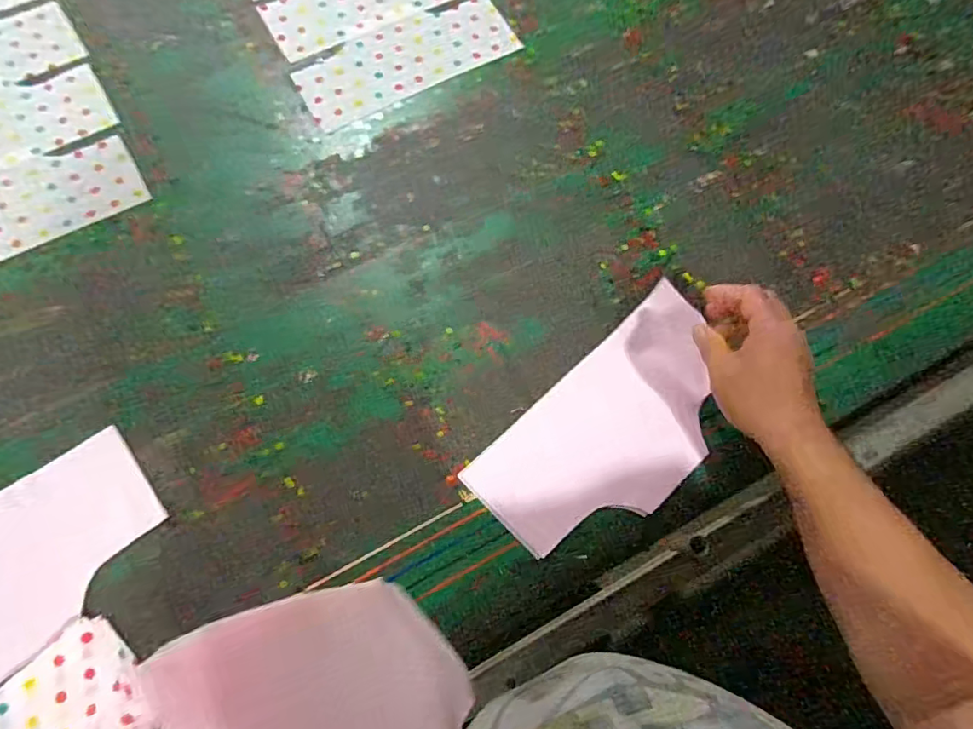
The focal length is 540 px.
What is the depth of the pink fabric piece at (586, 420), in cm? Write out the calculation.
Edge pixels: (496, 518), (704, 319)
Real size ≈ 29.7 cm
Size in pixels = √((704 - 496)² + (518 - 319)²) = 288 px
Depth = focal length · real size / size in pixels = 540 · 29.7 / 288 = 55.7 cm
